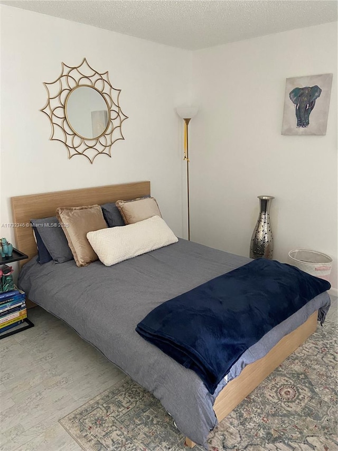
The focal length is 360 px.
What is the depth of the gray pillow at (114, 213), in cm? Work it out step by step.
Endpoints: (107, 203), (117, 226)
Actual size ≈ 23.8 cm
Size in pixels = √((117 - 107)² + (226 - 203)²) = 25 px
Distance from the camera = focal length × actual size / size in pixels = 360 × 23.8 / 25 = 342.7 cm
